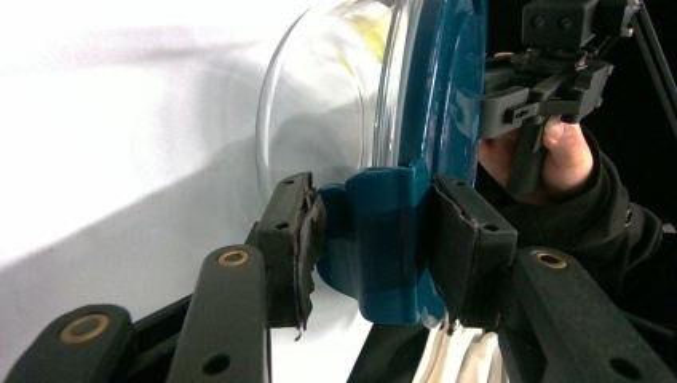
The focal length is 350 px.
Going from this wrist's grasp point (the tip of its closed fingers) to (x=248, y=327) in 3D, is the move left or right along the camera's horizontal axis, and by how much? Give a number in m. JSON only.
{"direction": "left", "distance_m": 0.023}

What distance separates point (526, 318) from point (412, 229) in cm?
3.7

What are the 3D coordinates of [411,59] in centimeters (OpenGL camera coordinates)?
(2.1, 3.9, -10.2)

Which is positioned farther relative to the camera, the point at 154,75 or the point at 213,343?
the point at 154,75

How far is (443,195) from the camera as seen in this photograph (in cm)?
9.2

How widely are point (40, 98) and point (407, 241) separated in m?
0.12

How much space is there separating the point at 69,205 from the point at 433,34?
12.2cm

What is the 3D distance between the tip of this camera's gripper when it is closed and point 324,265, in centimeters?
2.4

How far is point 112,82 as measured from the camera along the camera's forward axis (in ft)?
0.43

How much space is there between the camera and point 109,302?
0.343 feet

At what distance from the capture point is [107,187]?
0.380 ft

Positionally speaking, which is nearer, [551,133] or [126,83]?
[126,83]

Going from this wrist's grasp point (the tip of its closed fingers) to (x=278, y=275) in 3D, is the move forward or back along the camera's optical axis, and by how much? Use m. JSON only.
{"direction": "back", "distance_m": 0.038}

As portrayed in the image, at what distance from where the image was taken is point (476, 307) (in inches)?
2.97

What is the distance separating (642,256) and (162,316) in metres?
0.50

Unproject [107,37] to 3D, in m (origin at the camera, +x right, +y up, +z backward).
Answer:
(-0.091, 0.061, -0.135)

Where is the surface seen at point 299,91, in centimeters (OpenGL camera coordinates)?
(-2.4, 6.1, -21.2)

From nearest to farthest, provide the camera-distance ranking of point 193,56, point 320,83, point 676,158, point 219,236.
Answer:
1. point 219,236
2. point 193,56
3. point 320,83
4. point 676,158

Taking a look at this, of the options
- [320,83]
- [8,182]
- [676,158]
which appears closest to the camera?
[8,182]

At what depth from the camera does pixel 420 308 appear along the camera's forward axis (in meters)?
0.10

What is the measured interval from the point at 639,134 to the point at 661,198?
21.3 cm

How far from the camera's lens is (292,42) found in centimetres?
22.2

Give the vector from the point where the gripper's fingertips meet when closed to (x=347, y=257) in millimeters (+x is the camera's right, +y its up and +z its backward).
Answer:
(-7, -14, 2)

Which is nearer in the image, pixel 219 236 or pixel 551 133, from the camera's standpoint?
pixel 219 236

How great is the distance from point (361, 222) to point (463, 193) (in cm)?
2.8

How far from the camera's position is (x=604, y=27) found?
231 millimetres

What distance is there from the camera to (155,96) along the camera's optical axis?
0.14 metres
